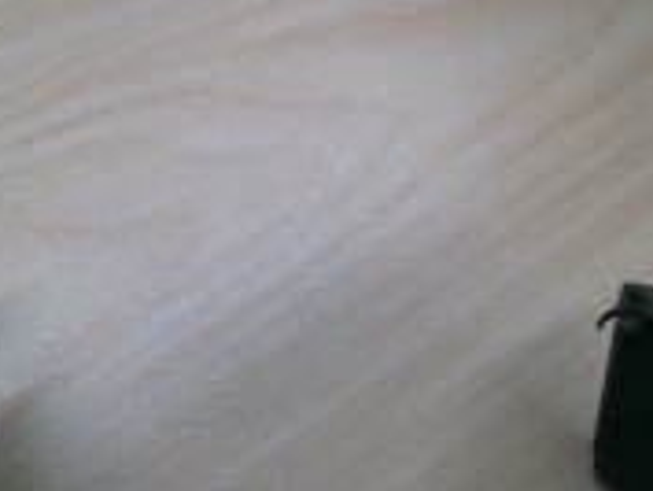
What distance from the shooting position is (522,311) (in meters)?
0.114

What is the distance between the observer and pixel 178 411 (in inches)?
3.96

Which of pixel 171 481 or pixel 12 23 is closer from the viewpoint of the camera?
pixel 171 481

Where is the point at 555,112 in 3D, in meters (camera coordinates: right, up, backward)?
(0.036, 0.021, -0.134)

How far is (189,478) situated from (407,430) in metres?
0.028

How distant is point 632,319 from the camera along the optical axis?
0.287 ft

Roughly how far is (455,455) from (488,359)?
0.047ft

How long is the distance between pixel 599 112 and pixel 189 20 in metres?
0.069

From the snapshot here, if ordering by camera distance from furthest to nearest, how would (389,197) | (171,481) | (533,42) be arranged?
1. (533,42)
2. (389,197)
3. (171,481)

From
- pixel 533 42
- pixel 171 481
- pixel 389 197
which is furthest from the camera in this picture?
pixel 533 42

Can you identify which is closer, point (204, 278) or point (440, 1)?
point (204, 278)

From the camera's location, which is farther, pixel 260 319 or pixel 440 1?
pixel 440 1

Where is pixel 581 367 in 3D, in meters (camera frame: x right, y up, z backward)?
(0.033, -0.016, -0.110)

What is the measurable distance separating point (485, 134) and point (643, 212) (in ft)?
0.084

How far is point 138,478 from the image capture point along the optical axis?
9.5 centimetres

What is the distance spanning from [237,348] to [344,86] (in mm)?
50

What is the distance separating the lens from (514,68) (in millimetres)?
138

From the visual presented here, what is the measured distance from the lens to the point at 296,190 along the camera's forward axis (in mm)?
121

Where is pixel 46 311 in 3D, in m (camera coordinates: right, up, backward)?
(-0.039, -0.009, -0.106)

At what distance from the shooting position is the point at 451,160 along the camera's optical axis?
126 millimetres

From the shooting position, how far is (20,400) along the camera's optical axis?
3.89 inches

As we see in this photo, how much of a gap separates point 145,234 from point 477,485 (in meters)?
0.056

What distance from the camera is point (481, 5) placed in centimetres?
14.5
